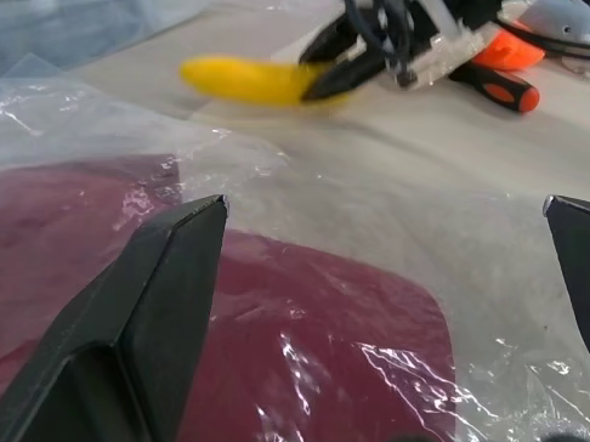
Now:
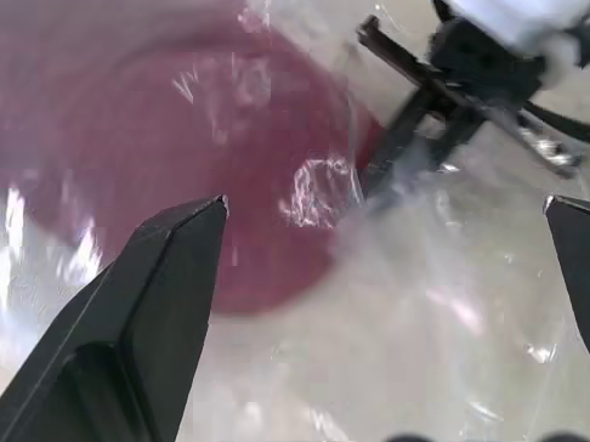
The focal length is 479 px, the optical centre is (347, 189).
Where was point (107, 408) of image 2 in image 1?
on the gripper
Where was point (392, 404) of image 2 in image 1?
out of view
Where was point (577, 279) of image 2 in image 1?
on the gripper
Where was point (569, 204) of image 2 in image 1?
on the gripper
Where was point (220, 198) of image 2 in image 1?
on the gripper
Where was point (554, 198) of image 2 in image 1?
on the gripper
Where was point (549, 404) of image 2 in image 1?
out of view
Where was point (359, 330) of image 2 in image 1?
out of view
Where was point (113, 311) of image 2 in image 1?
on the gripper
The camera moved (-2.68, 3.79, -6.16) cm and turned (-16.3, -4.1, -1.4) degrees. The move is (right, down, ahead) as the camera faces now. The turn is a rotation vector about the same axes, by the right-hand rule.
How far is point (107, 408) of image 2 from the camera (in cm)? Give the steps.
In image 1: it moves with the camera, so can't triangulate
Depth ≈ 6.1 cm
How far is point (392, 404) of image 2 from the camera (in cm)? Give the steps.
In image 1: out of view, so can't triangulate
Depth ≈ 17.3 cm
